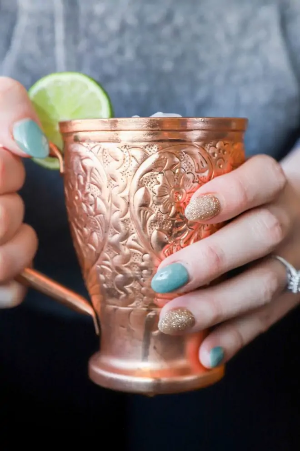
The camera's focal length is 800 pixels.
Measured point to point, the mug handle at <53, 286> and the mug rim at <154, 125> are 0.098 metres apart.
A gripper closing on the copper mug at <138, 238> needs an opening of about 0.088 metres.
The true length of the mug rim, not its pixel size, is 0.080 metres.
The mug handle at <53, 286> has a width of 0.034 metres.
The mug handle at <53, 286> has a depth from the camera of 0.384 metres.
